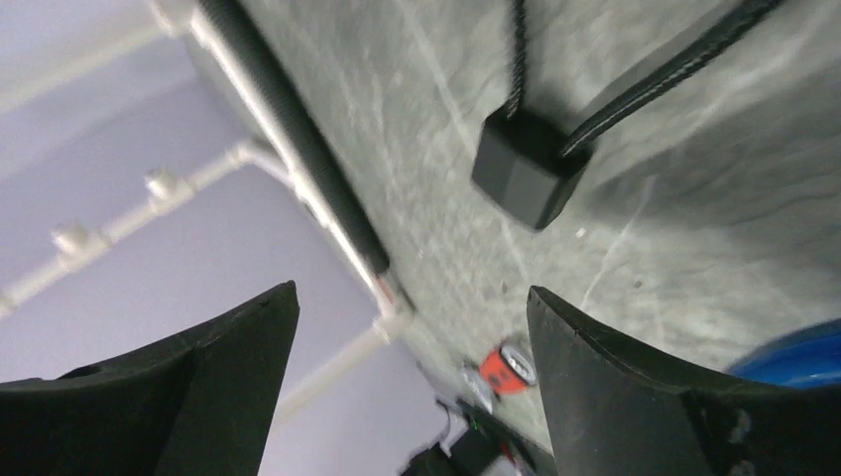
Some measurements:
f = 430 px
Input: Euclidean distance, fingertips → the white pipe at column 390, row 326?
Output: 37.8 cm
